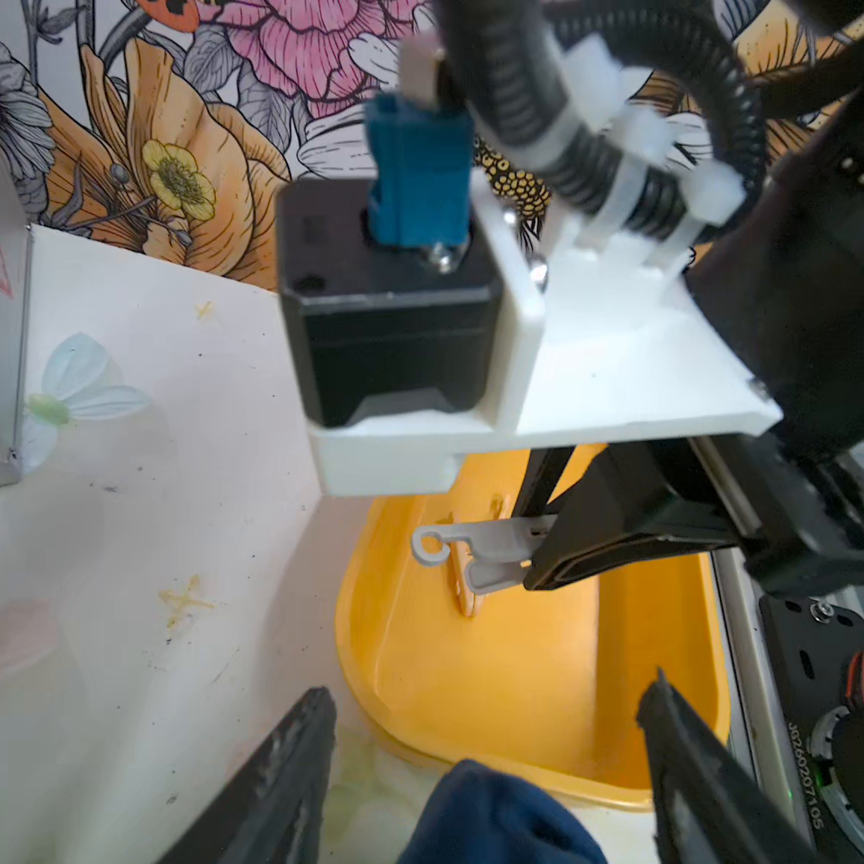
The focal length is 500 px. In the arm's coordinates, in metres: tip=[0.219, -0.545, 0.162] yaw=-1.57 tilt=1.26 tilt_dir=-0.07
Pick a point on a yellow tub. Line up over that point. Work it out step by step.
Yellow tub: at (512, 688)
Where the gripper would land: (461, 770)
Error right in the image ≈ 0.045 m
Error up in the image ≈ 0.062 m
Image right, in the arm's axes = (cos(yaw), sin(yaw)) = (cos(-1.57), sin(-1.57)) = (0.001, -1.000)
Image up, in the arm's axes = (-sin(yaw), cos(yaw)) = (1.000, 0.001)
Move = error right × image right + error up × image up = 0.045 × (0.001, -1.000) + 0.062 × (1.000, 0.001) = (0.062, -0.045) m
Target = tip + move = (0.219, -0.545) + (0.062, -0.045) = (0.281, -0.590) m
Distance to move = √(0.062² + (-0.045)²) = 0.077 m
Already lined up (within 0.02 m)? 0.077 ≥ 0.02, so no
